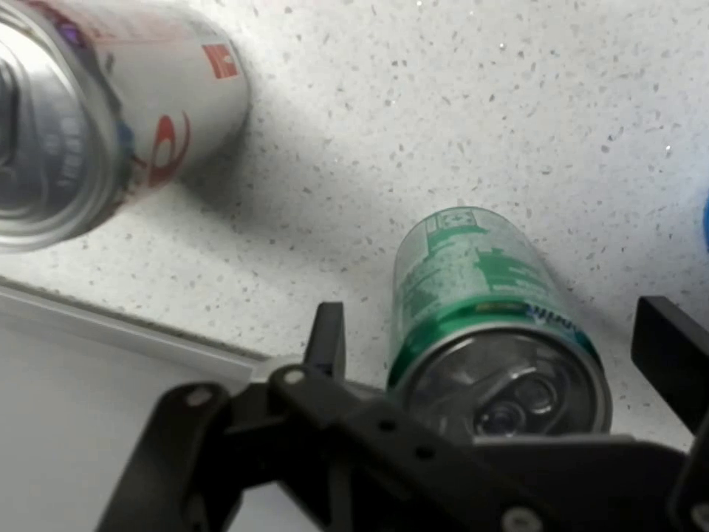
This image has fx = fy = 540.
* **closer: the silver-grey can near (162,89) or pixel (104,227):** silver-grey can near (162,89)
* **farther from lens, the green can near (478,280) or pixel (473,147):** pixel (473,147)
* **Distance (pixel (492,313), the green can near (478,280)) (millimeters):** 17
